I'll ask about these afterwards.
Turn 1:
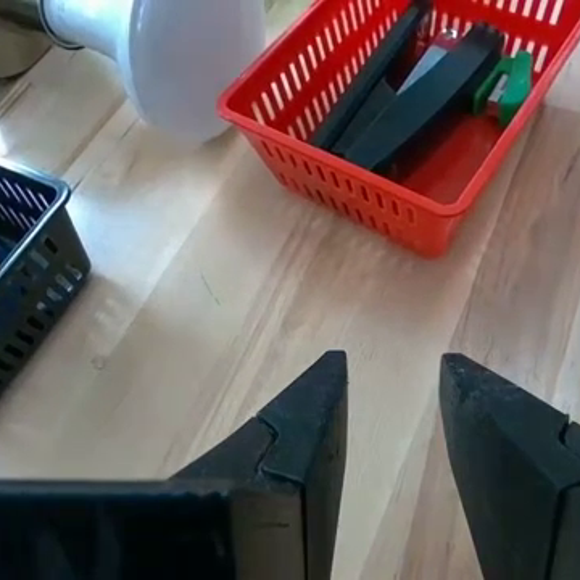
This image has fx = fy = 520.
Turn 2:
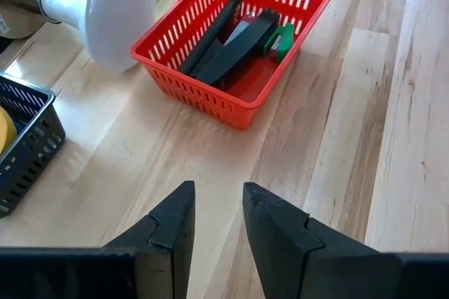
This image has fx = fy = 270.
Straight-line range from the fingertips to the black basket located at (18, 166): 7 inches.
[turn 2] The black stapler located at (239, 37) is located 8 inches from the end effector's fingertips.
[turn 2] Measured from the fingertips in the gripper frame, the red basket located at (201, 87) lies 0 inches left, 1 inch up and 5 inches forward.
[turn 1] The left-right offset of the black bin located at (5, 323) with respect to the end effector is 6 inches left.
